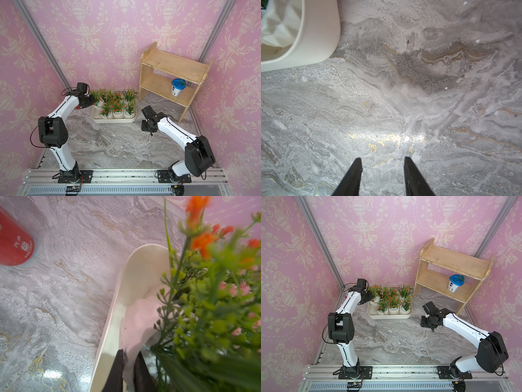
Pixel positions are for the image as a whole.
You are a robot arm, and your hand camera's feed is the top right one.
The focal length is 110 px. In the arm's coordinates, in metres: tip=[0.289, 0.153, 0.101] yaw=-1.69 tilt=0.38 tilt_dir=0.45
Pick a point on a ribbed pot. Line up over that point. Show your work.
Ribbed pot: pixel (277, 26)
Spot straight below the gripper: (393, 124)
Gap right in the image ~ -0.108 m
Gap up in the image ~ 0.113 m
Image right, in the arm's axes = (cos(yaw), sin(yaw)) = (cos(-1.69), sin(-1.69)) = (-0.119, -0.993)
Image up, in the arm's axes = (-sin(yaw), cos(yaw)) = (0.993, -0.119)
Move = gap right * image right + gap up * image up = -0.108 * (-0.119, -0.993) + 0.113 * (0.993, -0.119) = (0.125, 0.094) m
New position = tip + move = (0.289, 0.153) + (0.125, 0.094) = (0.414, 0.247) m
Length of the move = sqrt(0.125**2 + 0.094**2) = 0.156 m
Lined up to begin with (within 0.02 m)? 0.156 >= 0.02, so no
